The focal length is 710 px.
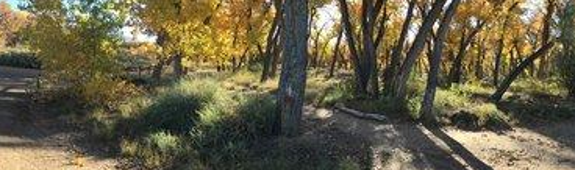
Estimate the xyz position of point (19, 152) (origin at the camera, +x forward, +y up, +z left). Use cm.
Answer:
(1194, -110, 437)

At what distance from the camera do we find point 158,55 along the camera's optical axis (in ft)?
70.3

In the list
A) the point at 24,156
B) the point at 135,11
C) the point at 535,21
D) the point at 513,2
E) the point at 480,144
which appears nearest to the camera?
the point at 24,156

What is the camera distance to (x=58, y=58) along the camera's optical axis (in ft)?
50.3

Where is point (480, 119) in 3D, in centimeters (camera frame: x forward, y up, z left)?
(1597, -78, -438)

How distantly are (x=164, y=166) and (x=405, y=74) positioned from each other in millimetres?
7561

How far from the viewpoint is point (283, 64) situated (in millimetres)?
13466

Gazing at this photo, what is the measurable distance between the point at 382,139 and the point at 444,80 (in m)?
18.8

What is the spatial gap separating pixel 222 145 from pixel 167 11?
816 cm

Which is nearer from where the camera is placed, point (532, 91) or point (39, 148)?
point (39, 148)

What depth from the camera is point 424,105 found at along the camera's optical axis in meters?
16.0

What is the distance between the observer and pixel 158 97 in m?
14.9

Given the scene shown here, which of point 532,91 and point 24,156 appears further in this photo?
point 532,91

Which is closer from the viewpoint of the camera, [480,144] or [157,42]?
[480,144]

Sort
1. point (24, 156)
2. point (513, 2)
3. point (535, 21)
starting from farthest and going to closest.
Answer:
point (535, 21)
point (513, 2)
point (24, 156)

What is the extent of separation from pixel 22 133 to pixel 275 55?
759 inches

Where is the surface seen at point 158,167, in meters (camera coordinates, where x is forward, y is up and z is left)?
(11.69, -1.34, 2.08)

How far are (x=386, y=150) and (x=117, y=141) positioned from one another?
4.93 meters

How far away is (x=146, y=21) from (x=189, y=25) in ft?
3.96

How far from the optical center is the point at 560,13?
23351mm

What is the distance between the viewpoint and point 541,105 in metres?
18.4

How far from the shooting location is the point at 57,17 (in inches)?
610

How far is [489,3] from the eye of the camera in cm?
2860
